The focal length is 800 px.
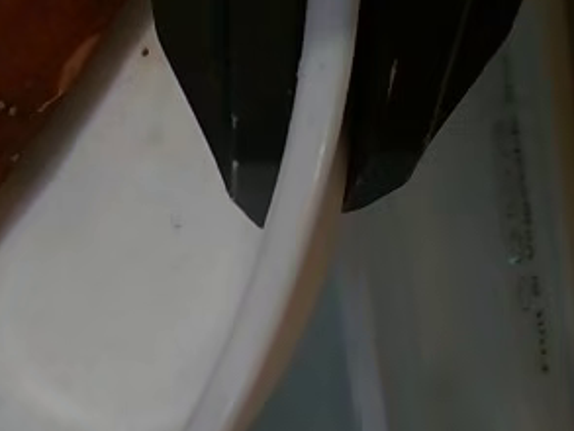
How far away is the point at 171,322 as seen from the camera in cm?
12.3

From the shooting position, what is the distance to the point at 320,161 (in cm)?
6.9

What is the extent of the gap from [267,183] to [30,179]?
0.254 feet

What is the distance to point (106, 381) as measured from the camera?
130 mm

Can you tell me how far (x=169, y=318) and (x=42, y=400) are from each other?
33 millimetres

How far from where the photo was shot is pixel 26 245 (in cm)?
14.3

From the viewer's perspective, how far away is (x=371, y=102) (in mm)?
73

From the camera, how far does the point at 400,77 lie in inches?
2.82

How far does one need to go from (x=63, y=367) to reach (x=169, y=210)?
1.43 inches

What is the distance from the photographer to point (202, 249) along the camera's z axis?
0.394 feet

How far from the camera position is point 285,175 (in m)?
0.071

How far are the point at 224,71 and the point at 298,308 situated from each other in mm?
22

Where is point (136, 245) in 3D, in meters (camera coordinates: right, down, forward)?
(-0.025, 0.005, 0.130)

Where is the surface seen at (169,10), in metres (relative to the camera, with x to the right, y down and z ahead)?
(-0.010, -0.018, 0.070)

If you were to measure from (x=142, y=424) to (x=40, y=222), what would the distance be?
4.3 centimetres

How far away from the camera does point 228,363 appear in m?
0.070

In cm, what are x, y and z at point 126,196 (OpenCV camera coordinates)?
(-2.7, -0.3, 13.1)
